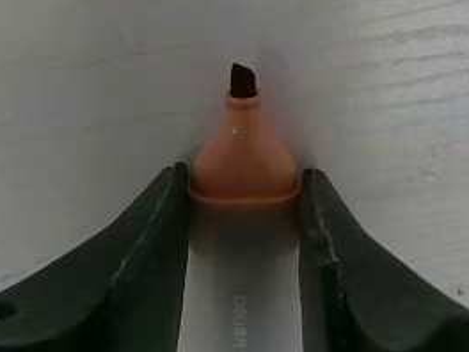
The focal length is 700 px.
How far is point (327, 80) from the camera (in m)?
0.140
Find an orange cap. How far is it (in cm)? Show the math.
Pixel: (242, 168)
Endpoints: (245, 66), (245, 205)
Apparent size = 205 - 66 = 139 px
Real size ≈ 2.9 cm
Distance = focal length × real size / apparent size = 700 × 2.9 / 139 = 14.6 cm
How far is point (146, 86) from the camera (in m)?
0.140
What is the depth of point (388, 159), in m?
0.148
